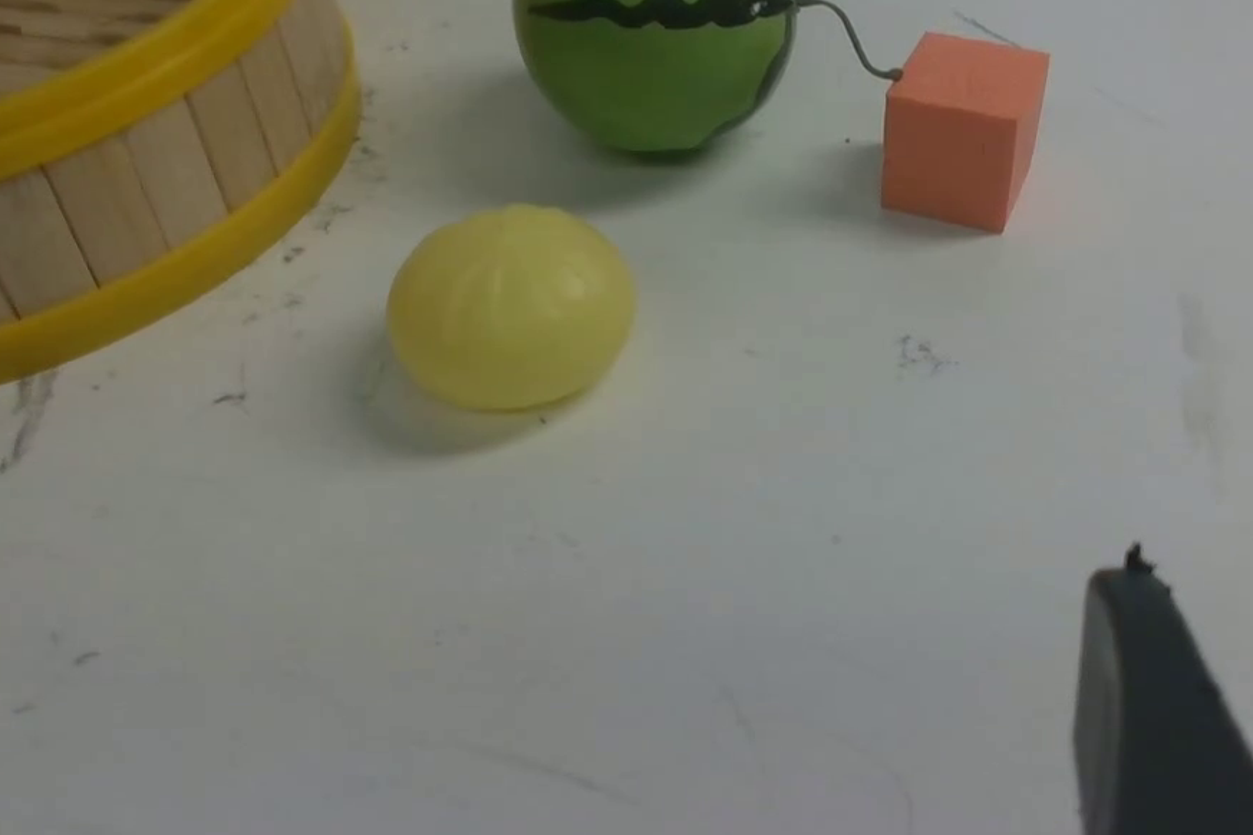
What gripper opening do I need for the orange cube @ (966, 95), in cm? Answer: Something like 4.0cm.
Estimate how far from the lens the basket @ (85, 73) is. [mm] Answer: I'd say 297mm.
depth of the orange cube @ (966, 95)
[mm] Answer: Roughly 337mm from the viewpoint.
